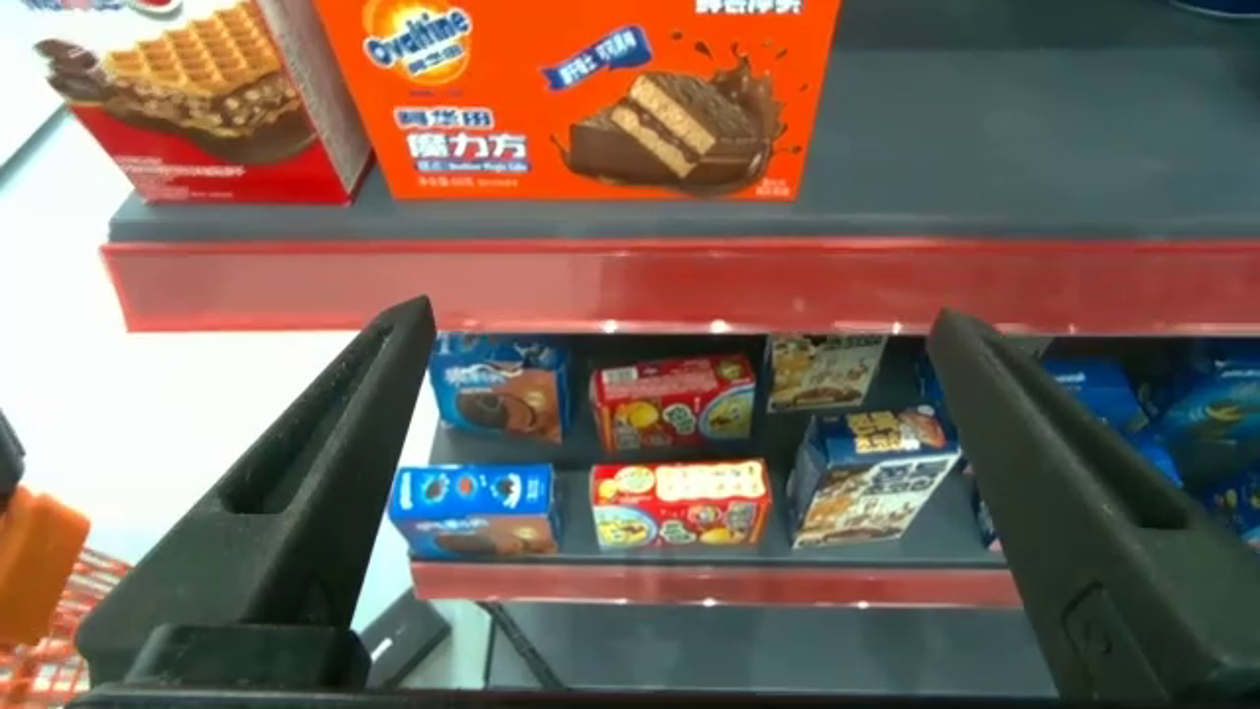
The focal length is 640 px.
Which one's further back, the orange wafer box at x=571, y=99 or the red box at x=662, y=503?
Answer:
The red box.
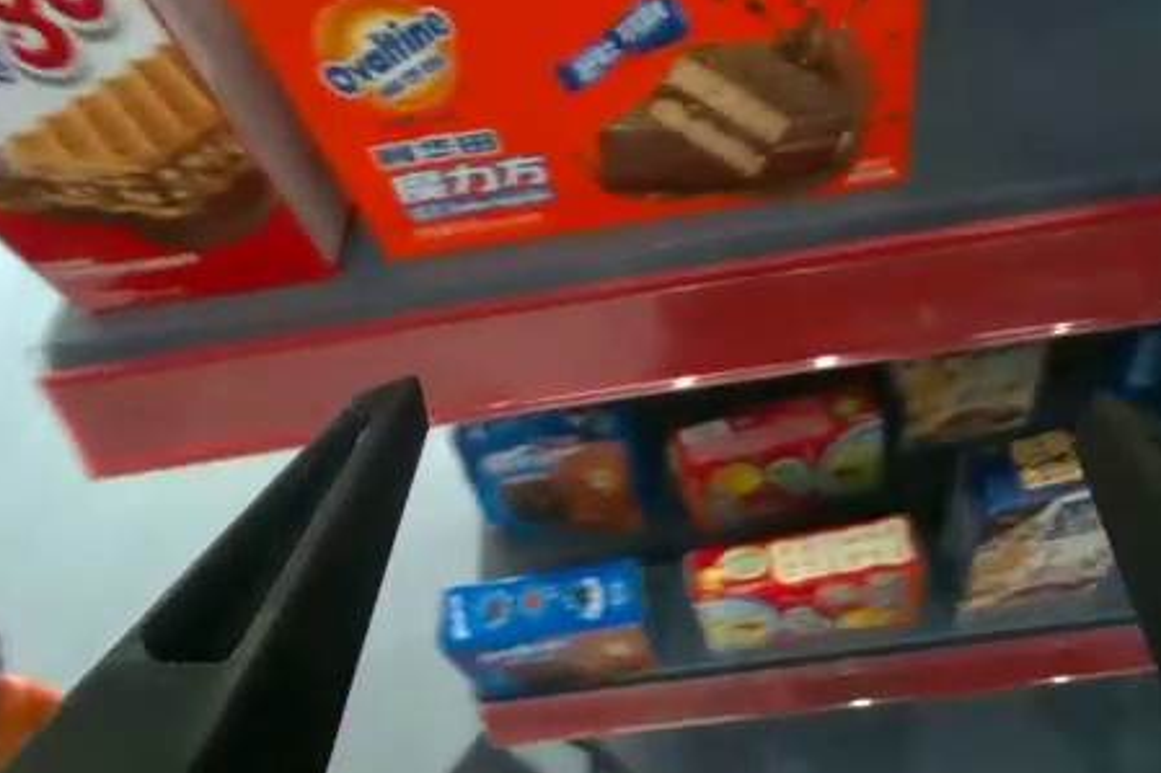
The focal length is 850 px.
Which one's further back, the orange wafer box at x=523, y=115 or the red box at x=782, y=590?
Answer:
The red box.
